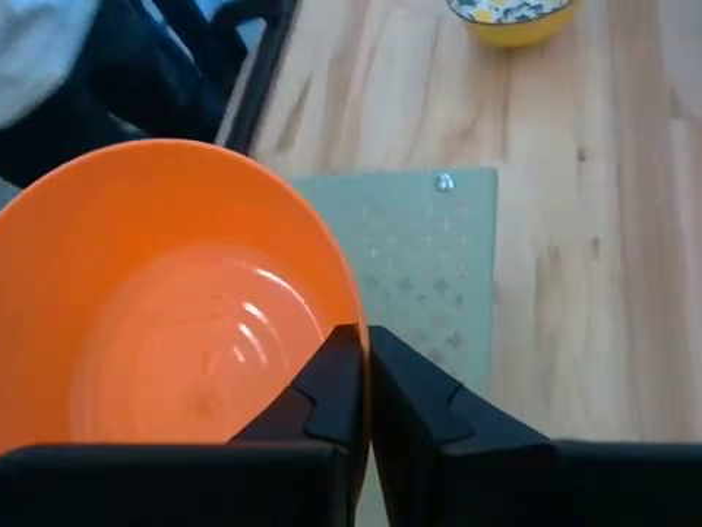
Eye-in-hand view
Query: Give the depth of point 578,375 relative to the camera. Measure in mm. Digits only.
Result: 303
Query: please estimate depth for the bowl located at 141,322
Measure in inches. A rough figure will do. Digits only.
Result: 6
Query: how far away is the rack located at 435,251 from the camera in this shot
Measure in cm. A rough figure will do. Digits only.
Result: 22
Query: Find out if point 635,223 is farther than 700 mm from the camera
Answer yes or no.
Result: no
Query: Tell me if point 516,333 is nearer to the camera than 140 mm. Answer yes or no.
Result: no
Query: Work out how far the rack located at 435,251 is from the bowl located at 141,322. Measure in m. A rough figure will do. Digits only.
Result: 0.13
